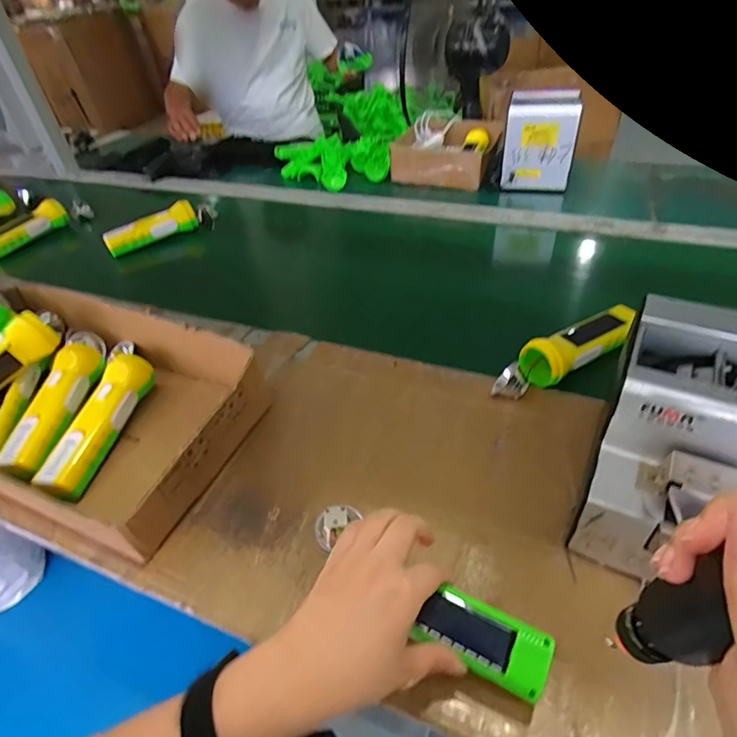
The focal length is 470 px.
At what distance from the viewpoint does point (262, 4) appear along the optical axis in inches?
58.63

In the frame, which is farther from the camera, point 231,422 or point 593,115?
point 593,115

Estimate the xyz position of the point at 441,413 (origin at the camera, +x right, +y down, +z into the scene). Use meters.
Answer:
(0.079, 0.049, 0.509)

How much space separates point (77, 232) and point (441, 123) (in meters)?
0.831

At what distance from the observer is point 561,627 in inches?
13.79

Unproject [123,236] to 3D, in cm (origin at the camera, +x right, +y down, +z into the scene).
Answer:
(-43.4, -23.5, 83.7)

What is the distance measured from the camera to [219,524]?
43.6 cm

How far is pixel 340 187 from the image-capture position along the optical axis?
39.22 inches

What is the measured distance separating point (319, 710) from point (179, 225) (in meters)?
0.832

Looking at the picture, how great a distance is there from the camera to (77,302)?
0.591 metres

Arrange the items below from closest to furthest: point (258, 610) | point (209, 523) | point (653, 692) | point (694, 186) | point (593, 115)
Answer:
point (653, 692)
point (258, 610)
point (209, 523)
point (694, 186)
point (593, 115)

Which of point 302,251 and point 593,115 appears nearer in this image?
point 593,115

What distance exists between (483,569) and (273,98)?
68.90 inches

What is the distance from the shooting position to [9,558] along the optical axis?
109.2 cm

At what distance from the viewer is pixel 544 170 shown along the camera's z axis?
2.887 feet

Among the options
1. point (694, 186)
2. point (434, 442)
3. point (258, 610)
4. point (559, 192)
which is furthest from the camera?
point (694, 186)

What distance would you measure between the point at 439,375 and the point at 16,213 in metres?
0.949

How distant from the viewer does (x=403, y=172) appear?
3.309ft

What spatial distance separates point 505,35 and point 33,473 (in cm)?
127.2

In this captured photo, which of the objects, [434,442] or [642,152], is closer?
[434,442]

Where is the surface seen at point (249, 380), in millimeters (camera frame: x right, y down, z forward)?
(-122, 13, 484)

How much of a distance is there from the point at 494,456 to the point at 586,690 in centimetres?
20.0

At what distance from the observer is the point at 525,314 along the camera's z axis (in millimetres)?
1083
